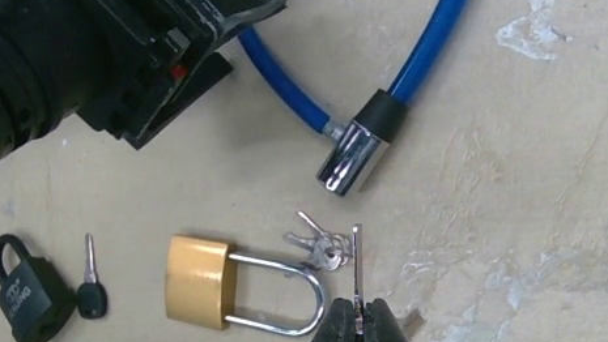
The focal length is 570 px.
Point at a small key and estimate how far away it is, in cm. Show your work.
Location: (92, 291)
Endpoints: (92, 236), (92, 319)
Apparent size = 319 - 236 = 83 px
Actual size: about 6.1 cm
Distance = focal length * actual size / apparent size = 570 * 6.1 / 83 = 41.9 cm
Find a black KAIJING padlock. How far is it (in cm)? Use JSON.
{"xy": [38, 295], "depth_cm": 41.3}
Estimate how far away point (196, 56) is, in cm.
25.1
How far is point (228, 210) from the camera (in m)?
0.368
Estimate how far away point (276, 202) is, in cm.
35.3
